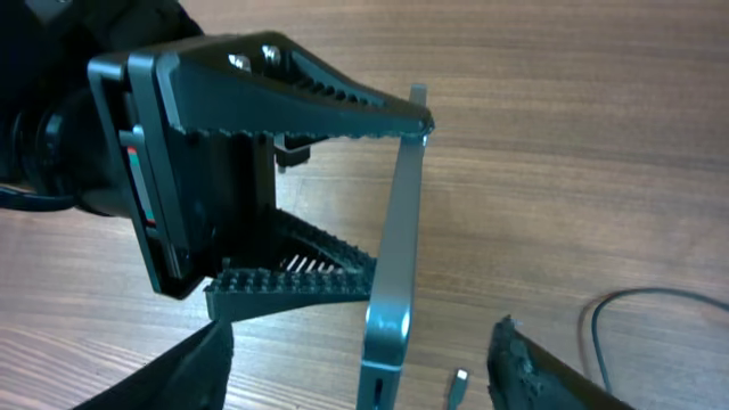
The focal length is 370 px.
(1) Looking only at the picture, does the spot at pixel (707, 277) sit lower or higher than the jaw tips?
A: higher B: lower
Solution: A
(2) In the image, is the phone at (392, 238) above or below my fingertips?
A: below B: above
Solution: B
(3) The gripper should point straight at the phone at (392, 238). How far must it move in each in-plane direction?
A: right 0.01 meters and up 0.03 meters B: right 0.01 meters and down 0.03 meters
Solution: A
